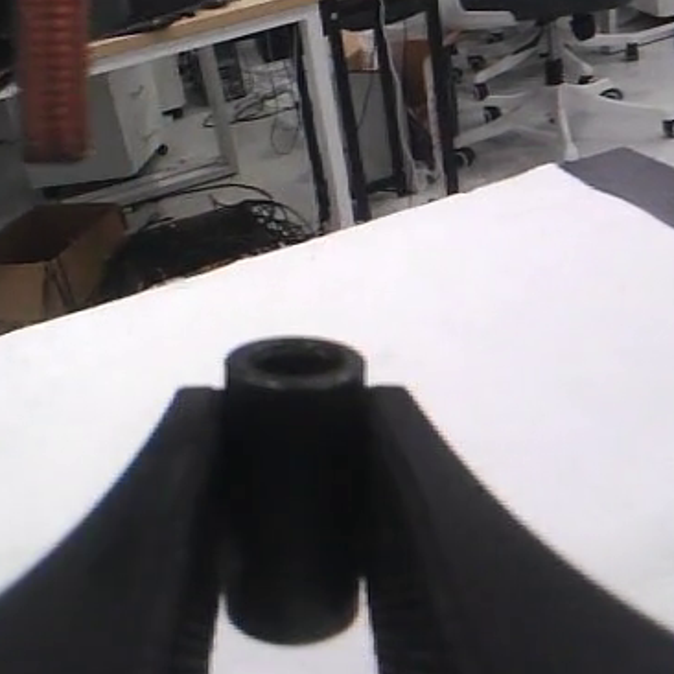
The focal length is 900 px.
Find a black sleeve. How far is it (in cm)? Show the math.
Pixel: (293, 488)
Opposite edges: (294, 337), (294, 645)
Size in the image = 645 - 337 = 308 px
Actual size ~ 3.6 cm
Distance = focal length * actual size / size in the image = 900 * 3.6 / 308 = 10.5 cm
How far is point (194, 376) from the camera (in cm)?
58.1
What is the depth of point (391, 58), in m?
2.376
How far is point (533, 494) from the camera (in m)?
0.432
